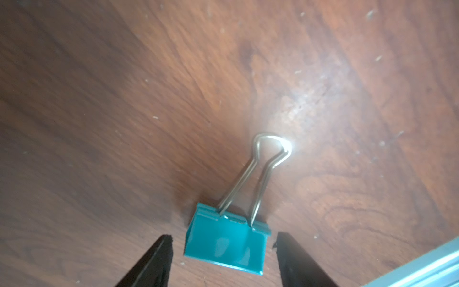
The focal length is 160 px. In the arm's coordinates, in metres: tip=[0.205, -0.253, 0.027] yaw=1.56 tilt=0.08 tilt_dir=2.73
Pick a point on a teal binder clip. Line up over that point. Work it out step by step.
Teal binder clip: at (226, 245)
Spot straight below the gripper: (226, 225)
Gap right in the picture ~ 0.000 m
Gap up in the picture ~ -0.010 m
Picture right, in the arm's axes = (cos(yaw), sin(yaw)) = (cos(1.56), sin(1.56)) = (0.011, 1.000)
Picture up, in the arm's axes = (-sin(yaw), cos(yaw)) = (-1.000, 0.011)
Move = gap right * picture right + gap up * picture up = 0.000 * (0.011, 1.000) + (-0.010) * (-1.000, 0.011) = (0.010, 0.000) m
Target = tip + move = (0.205, -0.253) + (0.010, 0.000) = (0.215, -0.253) m
Length of the move = sqrt(0.010**2 + 0.000**2) = 0.010 m
Already lined up (within 0.02 m)? 0.010 < 0.02, so yes
